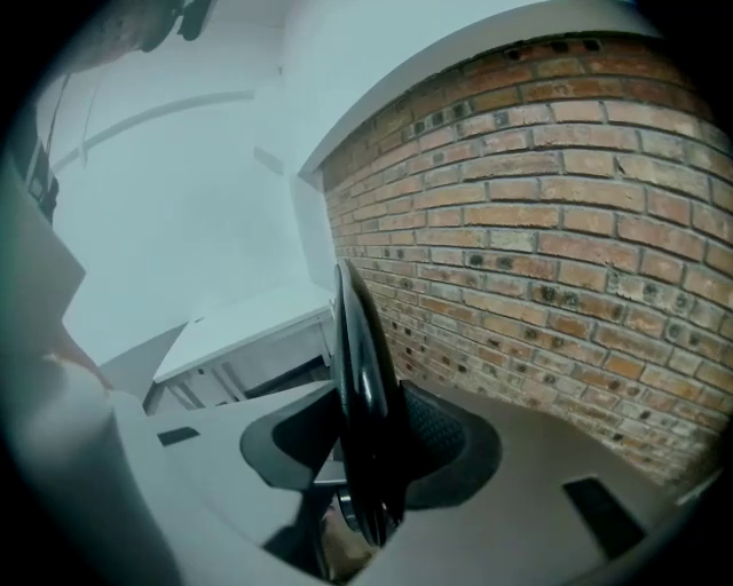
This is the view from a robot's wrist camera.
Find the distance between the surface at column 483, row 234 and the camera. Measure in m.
0.374 m
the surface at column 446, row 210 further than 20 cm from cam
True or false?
true
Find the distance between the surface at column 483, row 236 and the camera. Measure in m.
0.377 m
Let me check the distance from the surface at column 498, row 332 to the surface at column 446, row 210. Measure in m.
0.375 m
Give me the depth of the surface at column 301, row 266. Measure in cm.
103.0 cm
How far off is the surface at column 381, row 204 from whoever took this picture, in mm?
620 mm
